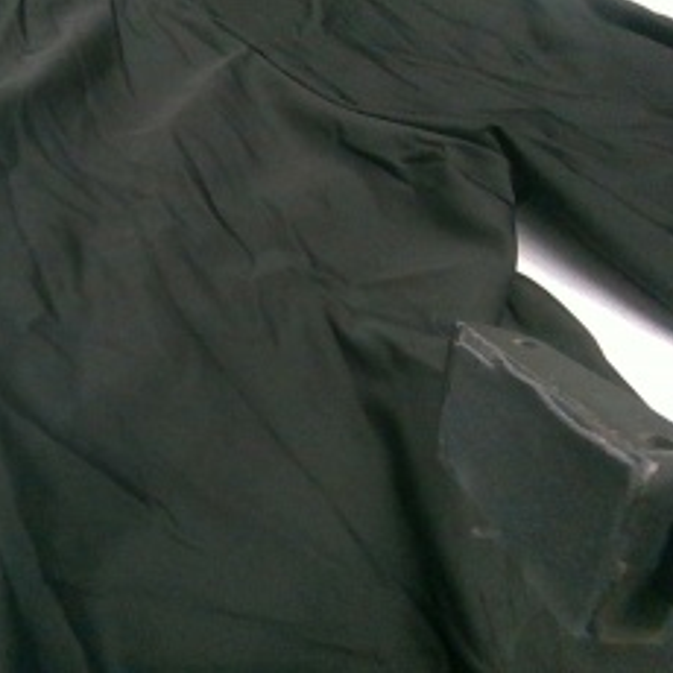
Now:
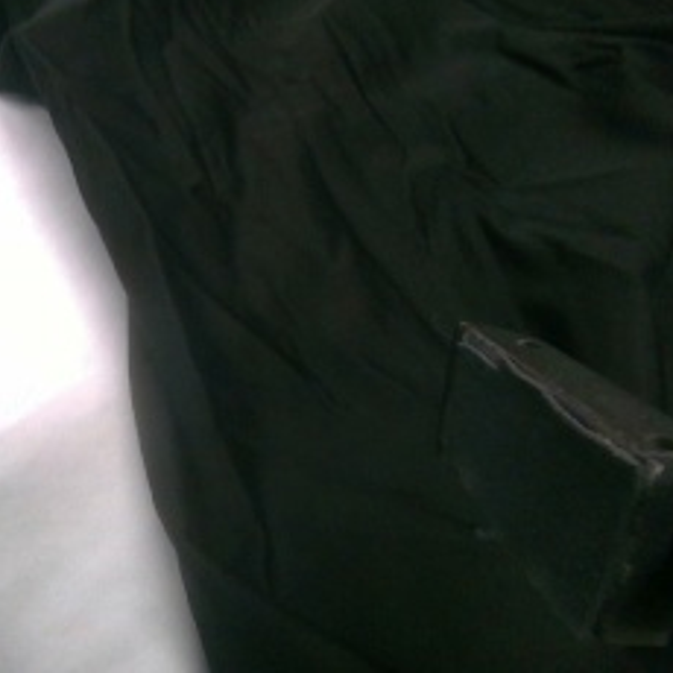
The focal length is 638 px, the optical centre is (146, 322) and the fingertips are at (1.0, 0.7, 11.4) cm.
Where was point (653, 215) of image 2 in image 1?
[483, 308]
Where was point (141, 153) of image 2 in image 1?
out of view
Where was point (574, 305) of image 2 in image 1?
[407, 409]
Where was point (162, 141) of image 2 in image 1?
[0, 279]
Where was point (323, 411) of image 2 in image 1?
[165, 538]
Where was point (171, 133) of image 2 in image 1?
[10, 267]
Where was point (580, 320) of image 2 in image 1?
[415, 421]
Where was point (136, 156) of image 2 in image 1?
out of view
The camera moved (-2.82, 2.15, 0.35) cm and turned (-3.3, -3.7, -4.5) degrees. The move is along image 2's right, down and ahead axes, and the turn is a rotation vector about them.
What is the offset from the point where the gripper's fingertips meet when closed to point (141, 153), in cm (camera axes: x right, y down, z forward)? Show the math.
Match in image 1: out of view, so can't triangulate
Depth ~ 15.0 cm
Right of the camera = (x - centre x) * depth / focal length = (141 - 146) * 15.0 / 638 = -0.1 cm
Down from the camera = (y - centre y) * depth / focal length = (153 - 322) * 15.0 / 638 = -4.0 cm
Offset = (right, down, depth) - fingertips = (-0.1, -4.0, 15.0) - (1.0, 0.7, 11.4) = (-1.1, -4.7, 3.6) cm
Between the fingers? no
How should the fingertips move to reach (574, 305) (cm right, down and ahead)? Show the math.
Match in image 1: (407, 409)
Lens distortion: small
Corrected for the turn = (407, 409) rotated by (3.3, 3.7, 4.5) degrees = (448, 396)
Shift in x = 448 - 574 = -126 px
Pixels from centre = 448 - 146 = 302 px
Depth = (focal length * move right - pixels from centre * move ahead) / shift = (638 * (-2.82) - 302 * 0.35) / (-126) = (-1799.16 - 105.7) / (-126) = -1904.86 / (-126) = 15.1 cm
Right of the camera = (x - centre x) * depth / focal length = (574 - 146) * 15.1 / 638 = 10.1 cm
Down from the camera = (y - centre y) * depth / focal length = (305 - 322) * 15.1 / 638 = -0.4 cm
Offset = (right, down, depth) - fingertips = (10.1, -0.4, 15.1) - (1.0, 0.7, 11.4) = (9.1, -1.1, 3.7) cm
Between the fingers? no
